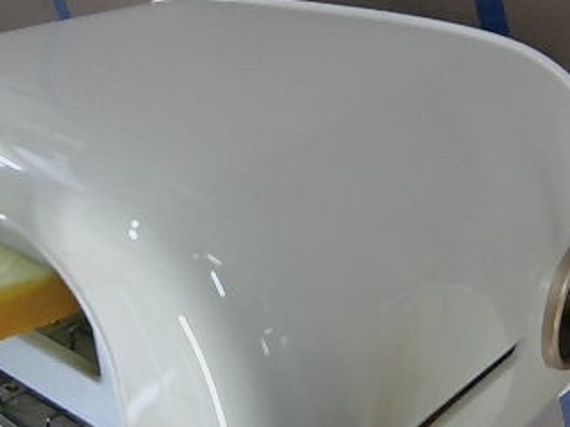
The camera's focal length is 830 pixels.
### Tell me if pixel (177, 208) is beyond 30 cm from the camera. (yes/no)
no

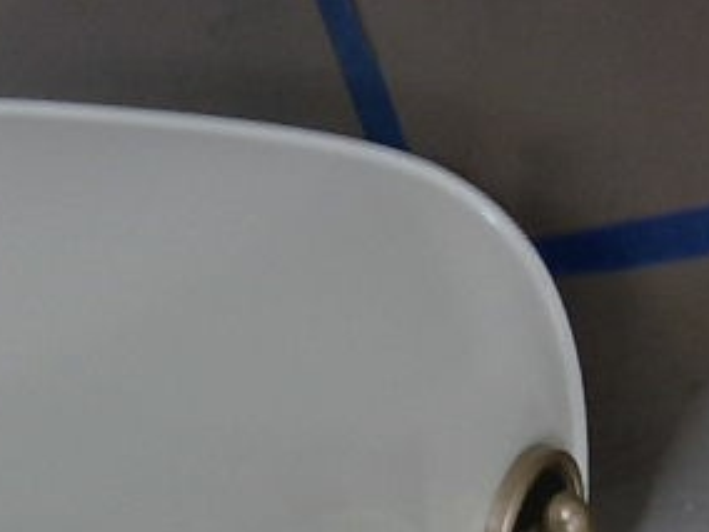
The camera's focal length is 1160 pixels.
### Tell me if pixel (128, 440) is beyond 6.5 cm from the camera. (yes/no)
yes

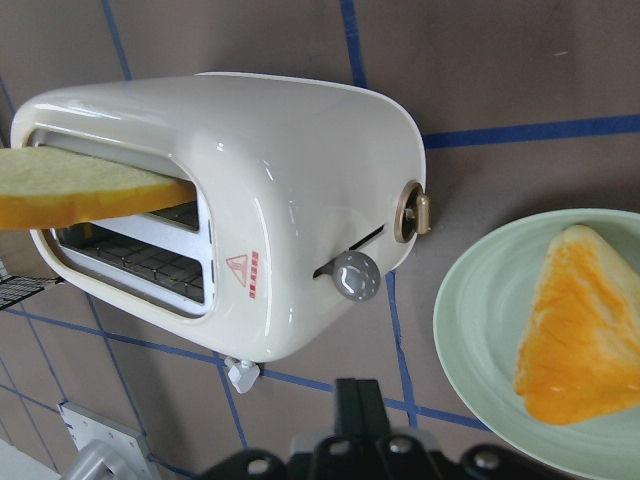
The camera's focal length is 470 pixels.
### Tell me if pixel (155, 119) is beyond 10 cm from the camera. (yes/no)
yes

